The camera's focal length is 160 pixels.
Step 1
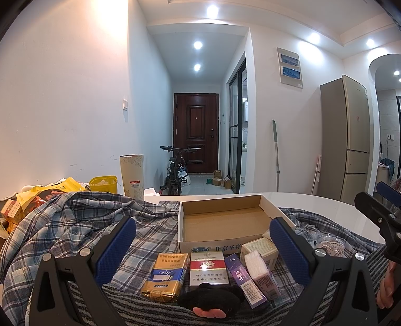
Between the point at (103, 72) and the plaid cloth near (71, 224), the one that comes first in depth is the plaid cloth near (71, 224).
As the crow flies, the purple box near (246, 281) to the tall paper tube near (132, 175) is 44.0 centimetres.
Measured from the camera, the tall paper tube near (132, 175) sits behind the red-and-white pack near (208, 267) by 27.0 centimetres.
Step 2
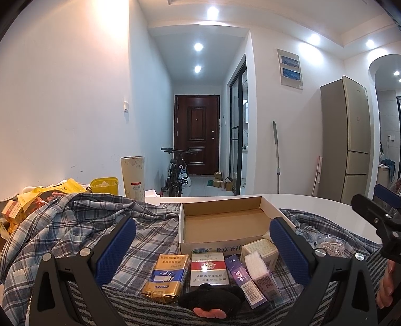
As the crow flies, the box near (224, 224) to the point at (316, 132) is 186.6 centimetres.
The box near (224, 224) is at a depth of 37.8 centimetres.
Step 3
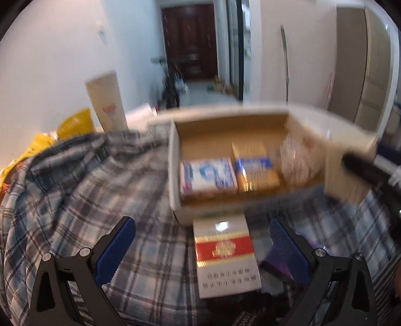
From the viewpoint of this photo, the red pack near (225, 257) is 12.7 centimetres away.
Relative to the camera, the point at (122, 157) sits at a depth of 28.4 centimetres.
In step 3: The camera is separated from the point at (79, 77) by 64.1 centimetres.
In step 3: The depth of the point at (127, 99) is 133.2 centimetres.
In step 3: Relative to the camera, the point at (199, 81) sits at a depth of 366.2 centimetres.
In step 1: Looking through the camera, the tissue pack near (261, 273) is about 14.4 centimetres away.
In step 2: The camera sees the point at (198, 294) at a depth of 13.5 centimetres.
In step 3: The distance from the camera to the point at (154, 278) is 13.1 centimetres.
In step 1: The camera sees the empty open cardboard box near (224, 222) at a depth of 38.2 centimetres.
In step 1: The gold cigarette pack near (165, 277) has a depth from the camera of 18.6 centimetres.
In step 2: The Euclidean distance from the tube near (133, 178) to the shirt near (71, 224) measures 25.4 centimetres.
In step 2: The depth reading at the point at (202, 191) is 306.8 centimetres.
